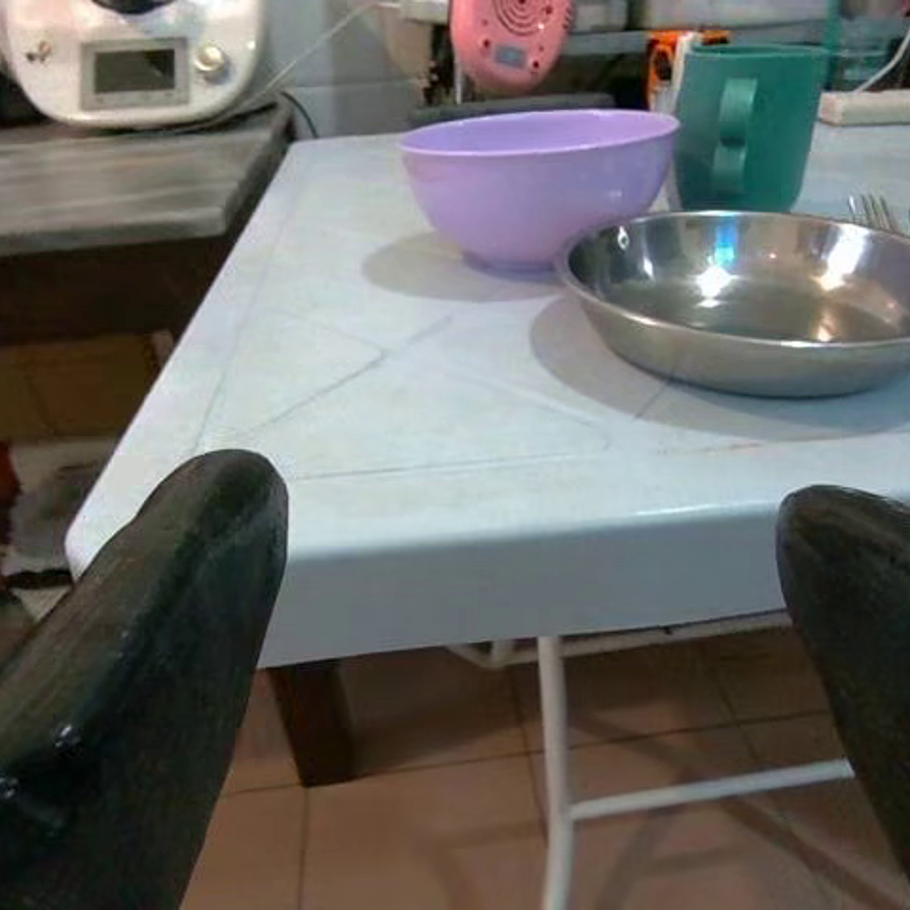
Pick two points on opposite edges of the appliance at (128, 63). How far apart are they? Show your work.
Actual size: about 27.5 cm
Endpoints: (10, 63), (268, 63)
Apparent size = 268 - 10 = 258 px
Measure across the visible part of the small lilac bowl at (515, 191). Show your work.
Actual size: about 12.0 cm
Endpoints: (415, 198), (663, 183)
Apparent size = sqrt((663 - 415)^2 + (198 - 183)^2) = 248 px
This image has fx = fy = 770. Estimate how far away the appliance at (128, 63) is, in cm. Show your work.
Depth = focal length * actual size / apparent size = 770 * 27.5 / 258 = 82.1 cm
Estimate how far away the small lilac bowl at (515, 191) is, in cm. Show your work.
Depth = focal length * actual size / apparent size = 770 * 12.0 / 248 = 37.3 cm
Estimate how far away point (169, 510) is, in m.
0.079
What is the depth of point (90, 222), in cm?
54.7
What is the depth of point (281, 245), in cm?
47.5
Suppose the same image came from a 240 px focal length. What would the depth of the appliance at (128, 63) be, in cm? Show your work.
Depth = focal length * actual size / apparent size = 240 * 27.5 / 258 = 25.6 cm
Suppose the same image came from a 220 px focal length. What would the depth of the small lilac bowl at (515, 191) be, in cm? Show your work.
Depth = focal length * actual size / apparent size = 220 * 12.0 / 248 = 10.6 cm
